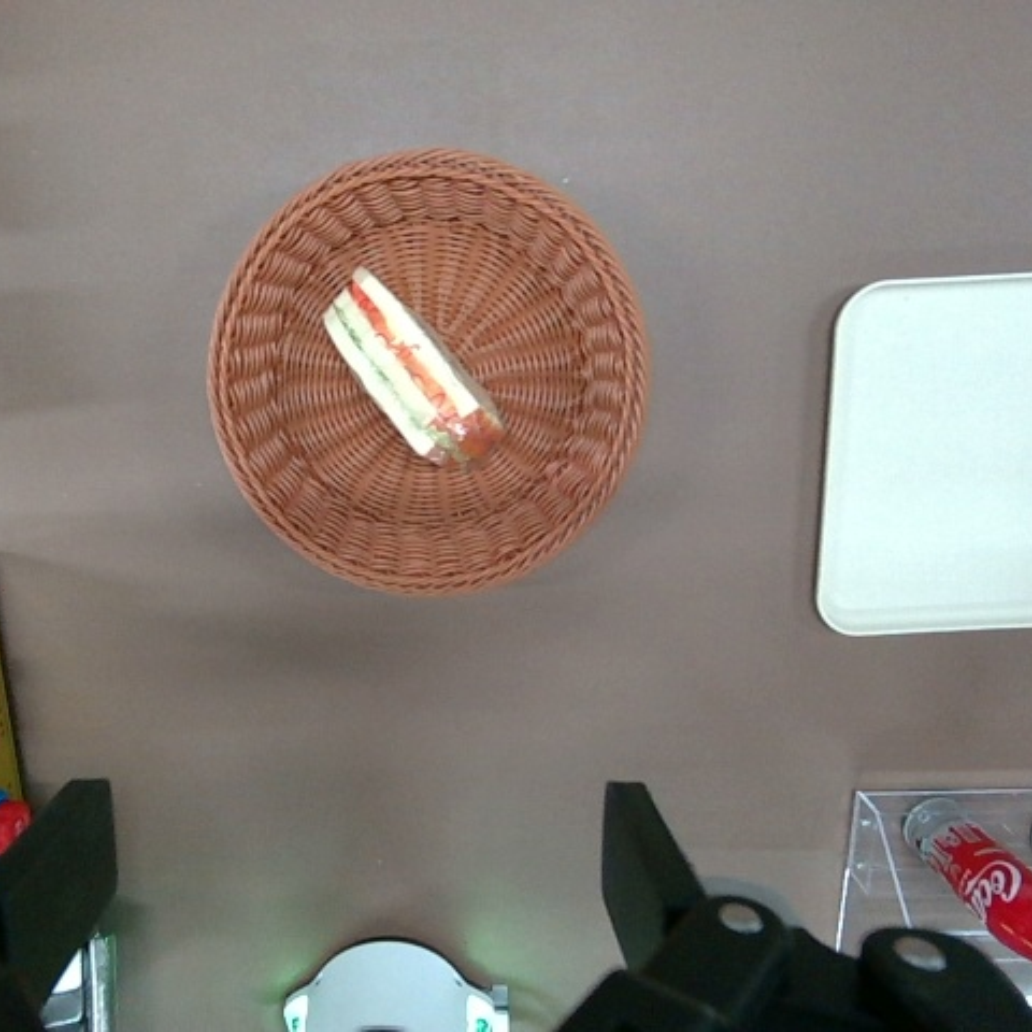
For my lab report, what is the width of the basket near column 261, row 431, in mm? Width-wise, the basket near column 261, row 431 comes in at 291 mm.
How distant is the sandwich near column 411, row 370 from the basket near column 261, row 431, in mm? As the crow flies, the basket near column 261, row 431 to the sandwich near column 411, row 370 is 140 mm.
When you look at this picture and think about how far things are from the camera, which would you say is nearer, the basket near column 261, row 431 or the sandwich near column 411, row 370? Checking the basket near column 261, row 431 against the sandwich near column 411, row 370, the one with less depth is the sandwich.
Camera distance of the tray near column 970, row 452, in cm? From where the picture was taken, the tray near column 970, row 452 is about 61.4 cm away.
